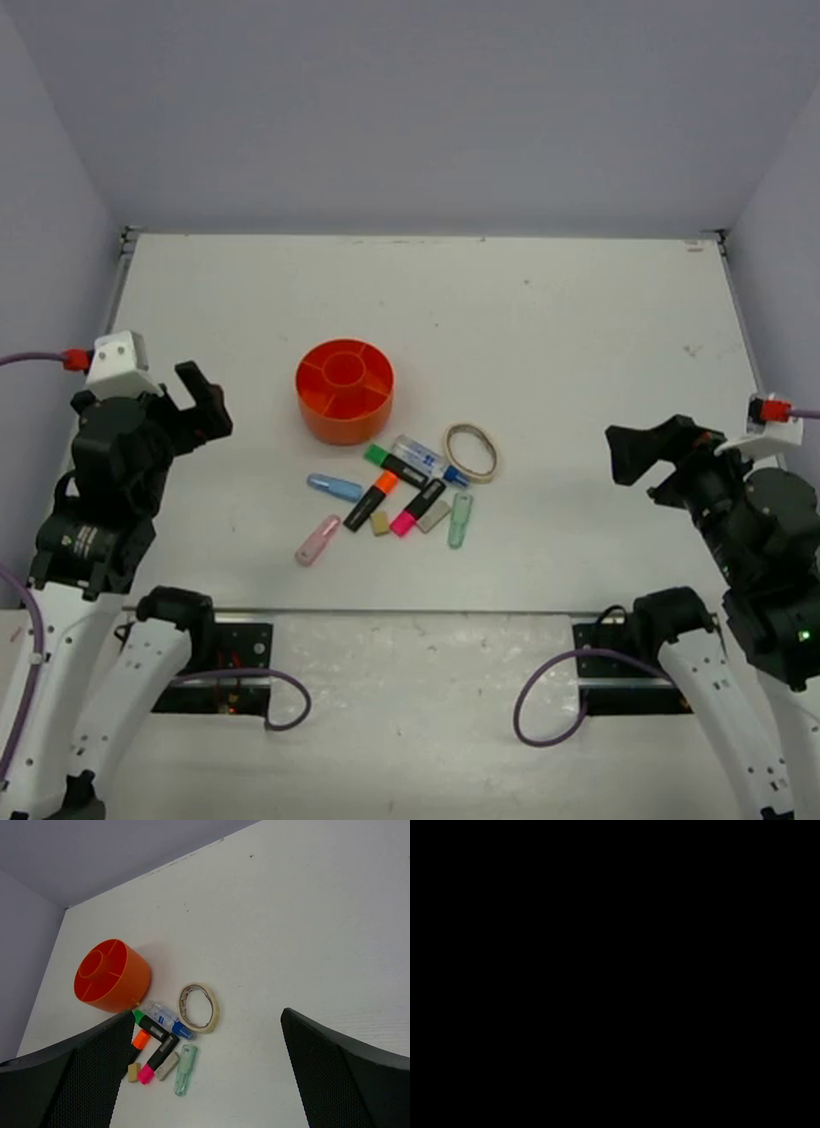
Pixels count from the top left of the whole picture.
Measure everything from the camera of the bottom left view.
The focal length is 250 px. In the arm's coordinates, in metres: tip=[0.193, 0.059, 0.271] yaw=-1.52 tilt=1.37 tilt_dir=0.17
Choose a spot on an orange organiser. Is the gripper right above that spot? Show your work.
Orange organiser: at (112, 976)
Where the gripper would land: (303, 1062)
Offset right in the picture ≈ -0.330 m
Offset up in the picture ≈ 0.181 m
Picture right, in the arm's axes = (cos(yaw), sin(yaw)) = (cos(-1.52), sin(-1.52)) = (0.051, -0.999)
Picture up, in the arm's axes = (-sin(yaw), cos(yaw)) = (0.999, 0.051)
Move = offset right × picture right + offset up × picture up = -0.330 × (0.051, -0.999) + 0.181 × (0.999, 0.051) = (0.164, 0.339) m
Goal = tip + move = (0.193, 0.059) + (0.164, 0.339) = (0.357, 0.398) m
Length of the move = √(0.164² + 0.339²) = 0.377 m
Lined up (within 0.02 m)? 0.377 ≥ 0.02, so no
